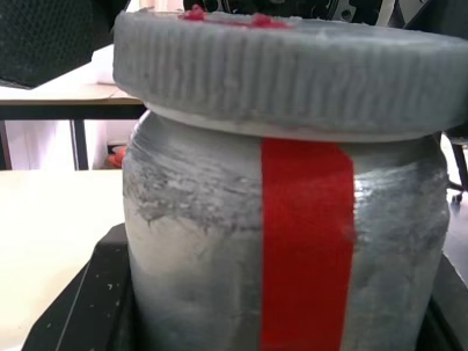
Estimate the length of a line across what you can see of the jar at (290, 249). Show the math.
Actual span: about 4.2 cm
Opposite edges: (129, 244), (439, 255)
Span in the image = sqrt((439 - 129)^2 + (255 - 244)^2) = 310 px
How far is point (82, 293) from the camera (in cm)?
6.7
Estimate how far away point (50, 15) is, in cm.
8.0
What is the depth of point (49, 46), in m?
0.082
